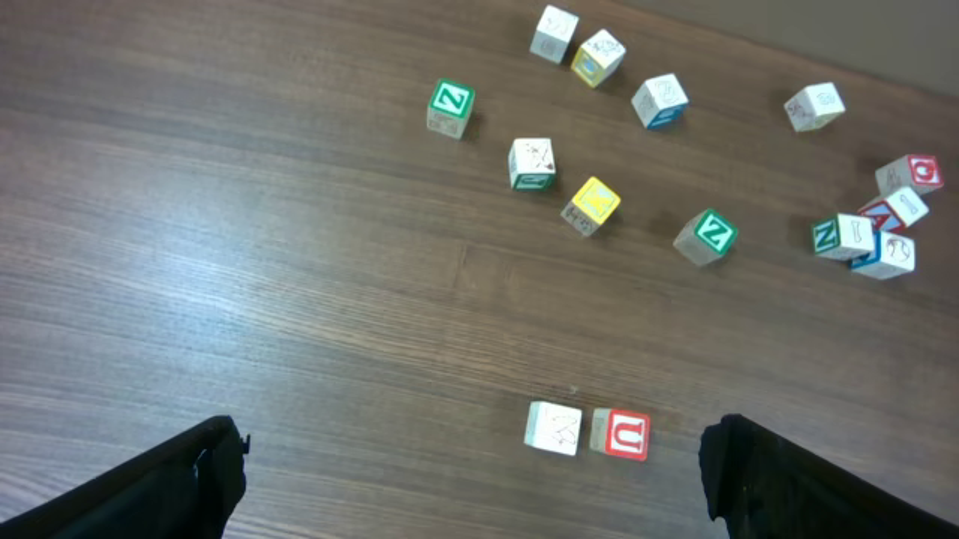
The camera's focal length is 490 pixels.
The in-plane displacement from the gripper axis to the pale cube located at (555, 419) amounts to 5 cm to the right and 16 cm down.
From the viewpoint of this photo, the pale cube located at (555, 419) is 33 cm away.
